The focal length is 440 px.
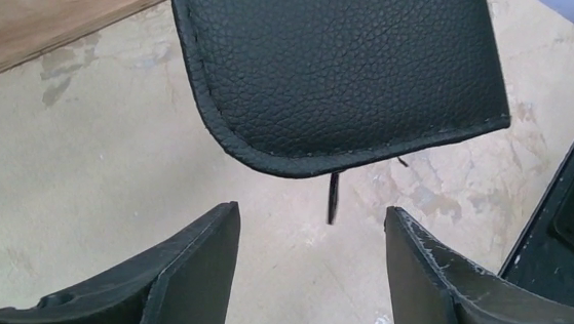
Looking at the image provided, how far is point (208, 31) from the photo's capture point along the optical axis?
107 millimetres

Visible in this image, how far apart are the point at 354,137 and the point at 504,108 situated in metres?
0.046

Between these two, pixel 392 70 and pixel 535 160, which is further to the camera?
pixel 535 160

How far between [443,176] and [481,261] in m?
0.083

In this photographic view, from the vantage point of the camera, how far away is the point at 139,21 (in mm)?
441

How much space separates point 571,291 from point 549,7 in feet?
1.387

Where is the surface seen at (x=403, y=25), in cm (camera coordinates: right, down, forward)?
(3.1, -3.7, 11.4)

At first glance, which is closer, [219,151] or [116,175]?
[116,175]

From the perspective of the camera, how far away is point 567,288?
349 millimetres

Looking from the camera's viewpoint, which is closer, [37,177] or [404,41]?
[404,41]

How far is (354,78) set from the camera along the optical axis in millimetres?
111

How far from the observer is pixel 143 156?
366 mm

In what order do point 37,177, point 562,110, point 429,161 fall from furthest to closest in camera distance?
1. point 562,110
2. point 429,161
3. point 37,177

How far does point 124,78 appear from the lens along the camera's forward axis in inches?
15.87

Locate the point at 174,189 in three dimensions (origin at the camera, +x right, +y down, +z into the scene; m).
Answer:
(-0.087, 0.021, 0.355)

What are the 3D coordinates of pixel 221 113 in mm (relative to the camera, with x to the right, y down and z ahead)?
(-15, -12, 107)

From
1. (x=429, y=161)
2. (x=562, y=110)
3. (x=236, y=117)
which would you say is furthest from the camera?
(x=562, y=110)

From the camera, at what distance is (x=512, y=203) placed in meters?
0.395

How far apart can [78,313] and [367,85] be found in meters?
0.079

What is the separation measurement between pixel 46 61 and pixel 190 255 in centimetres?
37.0

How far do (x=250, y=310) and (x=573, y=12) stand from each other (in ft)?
2.013

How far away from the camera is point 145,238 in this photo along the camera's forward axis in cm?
33.2

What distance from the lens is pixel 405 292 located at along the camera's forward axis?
95 mm
